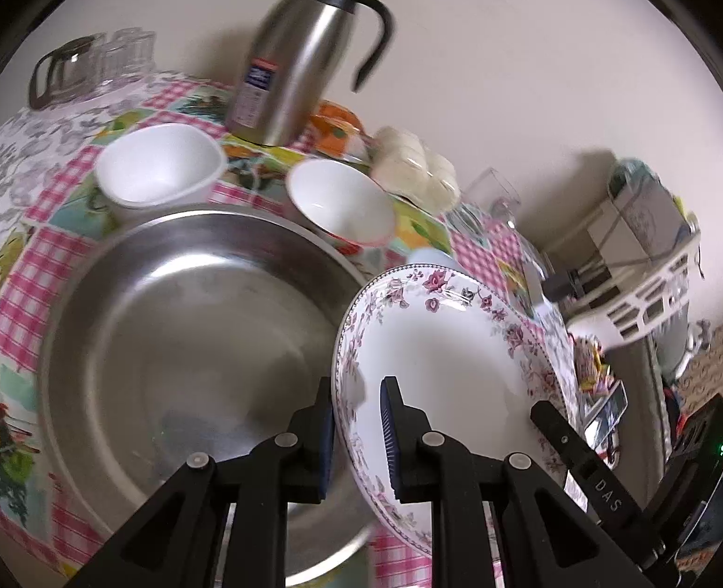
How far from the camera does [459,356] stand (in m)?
0.184

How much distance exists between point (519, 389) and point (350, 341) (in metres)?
0.146

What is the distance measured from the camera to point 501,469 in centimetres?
6.4

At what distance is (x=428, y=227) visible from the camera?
0.415 meters

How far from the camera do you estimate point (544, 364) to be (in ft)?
0.608

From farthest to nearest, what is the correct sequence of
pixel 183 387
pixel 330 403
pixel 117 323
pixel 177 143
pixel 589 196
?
1. pixel 589 196
2. pixel 177 143
3. pixel 183 387
4. pixel 117 323
5. pixel 330 403

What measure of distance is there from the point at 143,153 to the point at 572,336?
0.854 m

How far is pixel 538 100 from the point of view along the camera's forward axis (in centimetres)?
41.4

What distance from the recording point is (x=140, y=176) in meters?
0.203

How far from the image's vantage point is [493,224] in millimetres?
437

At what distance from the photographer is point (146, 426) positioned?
120 millimetres

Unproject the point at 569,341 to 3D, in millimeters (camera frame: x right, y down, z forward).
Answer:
(499, 105, 548)

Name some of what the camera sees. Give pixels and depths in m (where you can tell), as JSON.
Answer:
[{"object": "thermos", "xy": [296, 64]}, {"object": "big steel dish", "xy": [193, 327], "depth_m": 0.159}]

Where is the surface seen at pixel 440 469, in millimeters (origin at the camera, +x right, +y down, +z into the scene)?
(21, 45, 63)

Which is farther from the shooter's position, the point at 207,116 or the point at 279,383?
the point at 207,116

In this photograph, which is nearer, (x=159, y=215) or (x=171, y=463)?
(x=171, y=463)

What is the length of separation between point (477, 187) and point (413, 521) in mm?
473

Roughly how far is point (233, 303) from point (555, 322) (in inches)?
25.39
